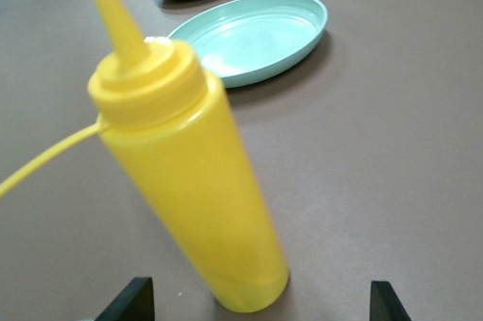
Question: Should a helper move the plate at (x=247, y=38) left or right, as seen here, to put it in line with the gripper?
Answer: Right

Question: Against the yellow bottle, is the plate at (x=247, y=38) farther from or nearer to the camera? Reply farther or closer.
Answer: Farther

Question: In which horizontal direction in the image should the gripper be moved to line up with the yellow bottle?
Answer: Left

Question: The plate at (x=247, y=38) stays where it is. Does the yellow bottle need to move up or down in the image to get there?
Answer: Up

